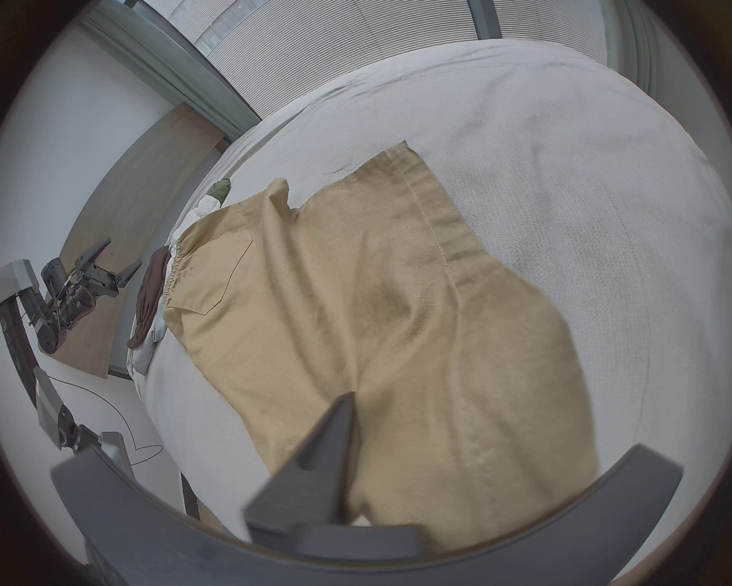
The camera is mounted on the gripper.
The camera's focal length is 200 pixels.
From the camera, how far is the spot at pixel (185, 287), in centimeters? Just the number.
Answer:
21.1
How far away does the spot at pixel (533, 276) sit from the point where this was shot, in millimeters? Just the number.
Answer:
88
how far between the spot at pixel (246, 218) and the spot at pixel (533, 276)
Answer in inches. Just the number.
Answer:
12.2
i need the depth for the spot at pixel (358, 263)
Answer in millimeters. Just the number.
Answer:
130
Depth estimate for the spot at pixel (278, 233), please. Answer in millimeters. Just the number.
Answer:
152
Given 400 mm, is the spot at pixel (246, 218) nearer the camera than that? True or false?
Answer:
True.
